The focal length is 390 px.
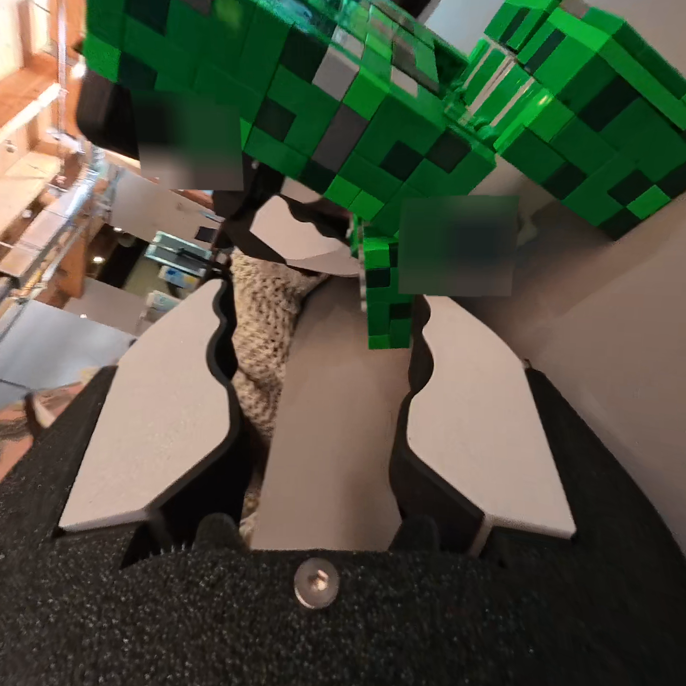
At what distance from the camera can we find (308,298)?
36.2 centimetres

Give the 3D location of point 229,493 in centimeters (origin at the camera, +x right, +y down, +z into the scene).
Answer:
(-2.2, 2.8, 7.4)

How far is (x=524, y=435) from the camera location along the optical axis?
0.254ft

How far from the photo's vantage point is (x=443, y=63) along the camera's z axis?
0.13 meters

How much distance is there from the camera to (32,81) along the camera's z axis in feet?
12.92

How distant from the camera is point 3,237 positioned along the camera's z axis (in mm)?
4556

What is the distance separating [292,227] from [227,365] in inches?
4.51

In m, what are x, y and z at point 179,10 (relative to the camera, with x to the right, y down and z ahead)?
(-0.035, -0.070, 0.075)

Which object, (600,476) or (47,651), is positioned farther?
(600,476)

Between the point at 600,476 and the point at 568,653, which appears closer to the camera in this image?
the point at 568,653

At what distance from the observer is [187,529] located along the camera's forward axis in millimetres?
68

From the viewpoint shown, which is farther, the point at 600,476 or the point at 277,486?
the point at 277,486

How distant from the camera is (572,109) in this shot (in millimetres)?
90

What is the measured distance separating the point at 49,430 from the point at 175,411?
0.89 inches

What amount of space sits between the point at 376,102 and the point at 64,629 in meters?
0.11

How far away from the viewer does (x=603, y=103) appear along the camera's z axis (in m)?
0.09

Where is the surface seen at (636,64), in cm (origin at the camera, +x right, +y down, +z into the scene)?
(6.3, -6.1, 8.4)

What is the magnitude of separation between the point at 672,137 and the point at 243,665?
0.13 m

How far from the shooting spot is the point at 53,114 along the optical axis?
451.5 centimetres

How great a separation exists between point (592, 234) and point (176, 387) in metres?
0.13

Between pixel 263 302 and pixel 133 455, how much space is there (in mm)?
294

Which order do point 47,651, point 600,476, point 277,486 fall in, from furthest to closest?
point 277,486 > point 600,476 > point 47,651

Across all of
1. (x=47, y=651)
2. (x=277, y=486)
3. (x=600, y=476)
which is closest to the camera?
(x=47, y=651)
